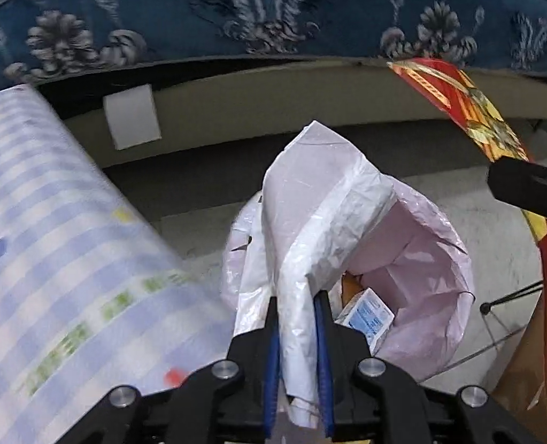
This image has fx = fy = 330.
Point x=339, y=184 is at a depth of 13 cm.
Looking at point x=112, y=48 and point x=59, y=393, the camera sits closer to point x=59, y=393.
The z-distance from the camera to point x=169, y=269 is 19 cm.
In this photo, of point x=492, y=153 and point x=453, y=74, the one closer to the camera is point x=492, y=153.
